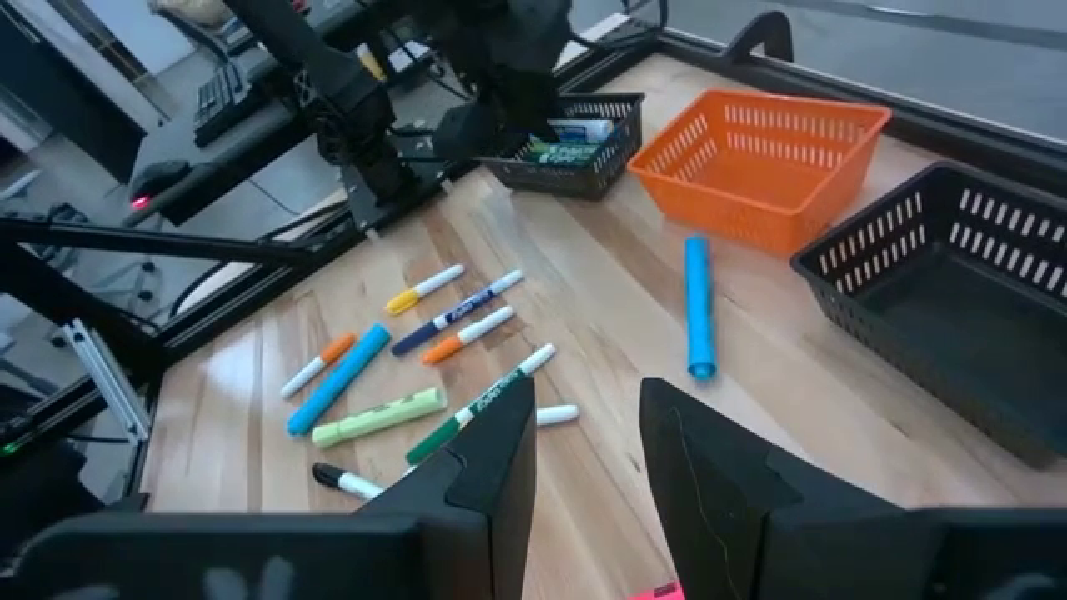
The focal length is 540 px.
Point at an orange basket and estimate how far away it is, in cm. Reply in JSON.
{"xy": [751, 172], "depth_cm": 45.1}
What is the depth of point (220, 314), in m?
0.649
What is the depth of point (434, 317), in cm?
50.5
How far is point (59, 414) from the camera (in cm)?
65.2
